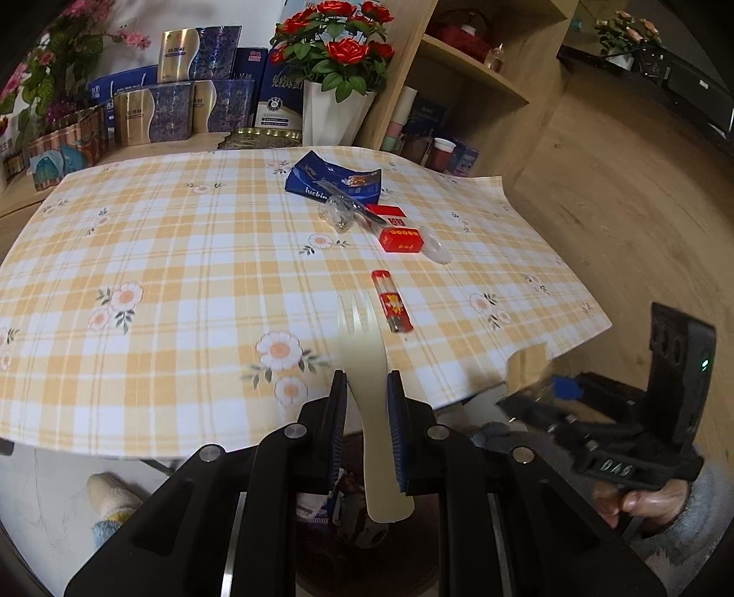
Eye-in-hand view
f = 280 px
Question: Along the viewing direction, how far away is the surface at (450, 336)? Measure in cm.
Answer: 30cm

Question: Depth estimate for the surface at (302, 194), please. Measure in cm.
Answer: 41cm

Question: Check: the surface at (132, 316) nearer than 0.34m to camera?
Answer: yes

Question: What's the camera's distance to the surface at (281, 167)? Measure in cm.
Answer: 46cm

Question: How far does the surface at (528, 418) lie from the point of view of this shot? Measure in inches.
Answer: 6in

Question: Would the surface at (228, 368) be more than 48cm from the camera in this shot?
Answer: no

